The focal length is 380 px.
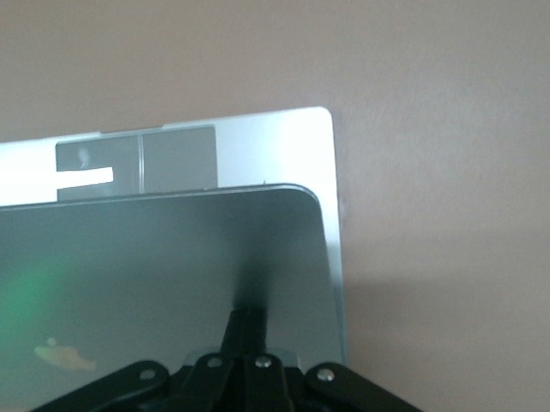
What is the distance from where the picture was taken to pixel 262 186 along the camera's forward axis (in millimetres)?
121

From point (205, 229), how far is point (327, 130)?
15.1 cm

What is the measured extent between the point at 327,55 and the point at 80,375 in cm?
25.0

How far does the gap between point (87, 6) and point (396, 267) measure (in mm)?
319

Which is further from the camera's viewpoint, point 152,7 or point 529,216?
point 152,7

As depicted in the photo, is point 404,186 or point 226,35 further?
point 226,35

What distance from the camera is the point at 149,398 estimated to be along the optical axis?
0.345 ft

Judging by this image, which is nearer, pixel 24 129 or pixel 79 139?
pixel 79 139

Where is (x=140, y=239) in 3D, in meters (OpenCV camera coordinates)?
(-0.049, 0.012, 0.137)

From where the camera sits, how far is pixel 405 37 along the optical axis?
10.19 inches

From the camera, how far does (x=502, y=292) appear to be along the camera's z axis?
0.24 m

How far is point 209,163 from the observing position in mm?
272

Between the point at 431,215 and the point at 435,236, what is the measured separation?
1.4cm

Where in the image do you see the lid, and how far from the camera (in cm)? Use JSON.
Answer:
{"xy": [137, 264], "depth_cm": 14.5}

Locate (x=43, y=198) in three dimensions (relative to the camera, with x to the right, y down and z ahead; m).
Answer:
(-0.182, -0.006, 0.298)

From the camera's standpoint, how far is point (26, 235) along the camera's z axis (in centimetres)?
13.9

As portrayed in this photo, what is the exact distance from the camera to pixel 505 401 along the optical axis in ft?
0.79

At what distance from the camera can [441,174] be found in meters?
0.25
